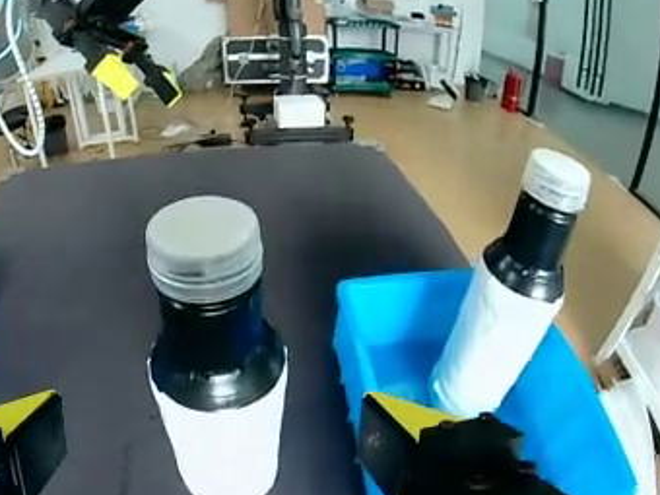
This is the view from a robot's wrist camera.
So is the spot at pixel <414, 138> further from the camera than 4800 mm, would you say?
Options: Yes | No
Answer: No
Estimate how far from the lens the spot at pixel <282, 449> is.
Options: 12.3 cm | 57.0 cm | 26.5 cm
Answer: 26.5 cm
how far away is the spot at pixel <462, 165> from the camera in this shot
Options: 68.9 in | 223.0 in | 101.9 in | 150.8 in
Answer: 101.9 in
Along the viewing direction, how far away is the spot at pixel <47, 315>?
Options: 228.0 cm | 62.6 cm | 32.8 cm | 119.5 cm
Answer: 32.8 cm
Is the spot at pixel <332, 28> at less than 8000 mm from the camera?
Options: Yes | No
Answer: Yes
